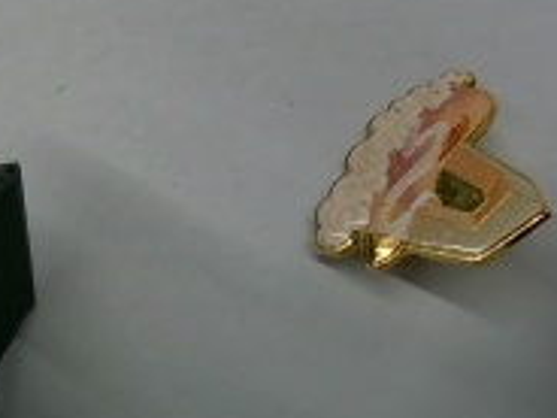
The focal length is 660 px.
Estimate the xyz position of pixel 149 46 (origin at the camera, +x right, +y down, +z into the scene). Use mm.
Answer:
(-23, -29, 115)

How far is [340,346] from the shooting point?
0.331 feet

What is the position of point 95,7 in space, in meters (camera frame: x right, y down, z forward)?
(-0.034, -0.037, 0.116)

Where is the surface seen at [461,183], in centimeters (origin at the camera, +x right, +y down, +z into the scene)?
(2.7, -0.4, 9.9)

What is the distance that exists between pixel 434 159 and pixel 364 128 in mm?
15

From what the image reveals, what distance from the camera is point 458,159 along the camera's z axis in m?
0.101

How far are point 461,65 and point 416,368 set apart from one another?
53 mm

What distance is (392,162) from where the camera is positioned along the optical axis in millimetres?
104

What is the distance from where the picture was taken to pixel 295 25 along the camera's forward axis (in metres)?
0.117

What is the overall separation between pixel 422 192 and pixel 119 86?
0.054m

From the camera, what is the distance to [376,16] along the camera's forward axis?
0.119 meters

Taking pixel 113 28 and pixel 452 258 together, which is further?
pixel 113 28

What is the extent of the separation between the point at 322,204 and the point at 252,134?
0.67 inches

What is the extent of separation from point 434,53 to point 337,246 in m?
0.042

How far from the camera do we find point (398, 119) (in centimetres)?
10.9

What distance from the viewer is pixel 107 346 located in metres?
0.099

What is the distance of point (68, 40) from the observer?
0.114 meters

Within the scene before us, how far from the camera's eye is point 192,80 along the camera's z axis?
11.3cm

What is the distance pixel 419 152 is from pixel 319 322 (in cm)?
3.0
